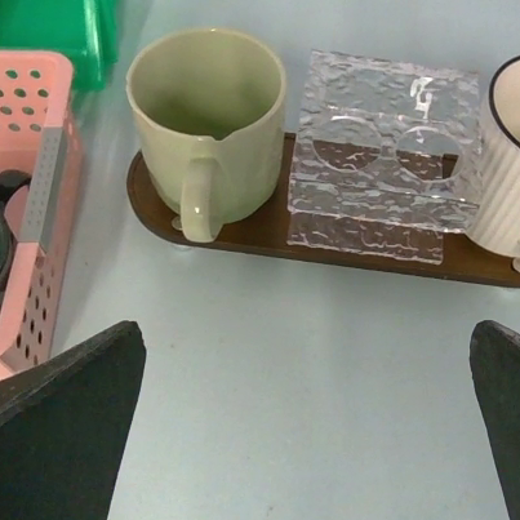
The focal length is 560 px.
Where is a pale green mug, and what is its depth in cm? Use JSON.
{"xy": [207, 98], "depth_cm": 35.0}
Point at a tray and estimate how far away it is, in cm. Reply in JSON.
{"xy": [252, 230], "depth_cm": 35.8}
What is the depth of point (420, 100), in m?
0.32
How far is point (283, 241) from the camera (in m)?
0.36
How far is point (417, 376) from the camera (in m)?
0.34
